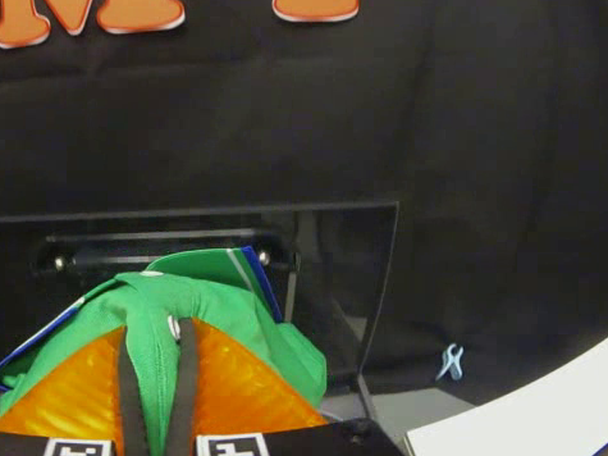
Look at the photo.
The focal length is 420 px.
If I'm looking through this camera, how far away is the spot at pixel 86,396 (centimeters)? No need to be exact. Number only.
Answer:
9
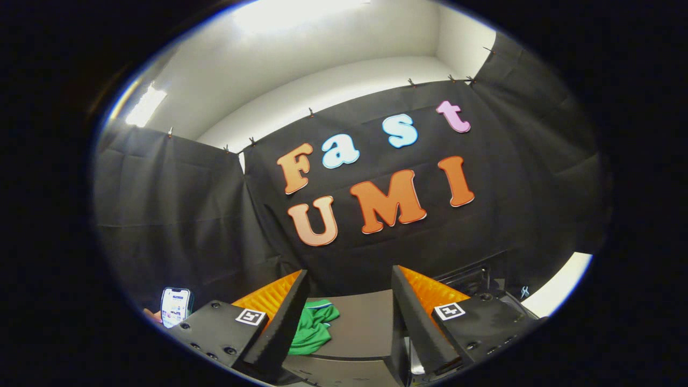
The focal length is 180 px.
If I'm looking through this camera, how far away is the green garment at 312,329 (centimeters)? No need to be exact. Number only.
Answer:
29
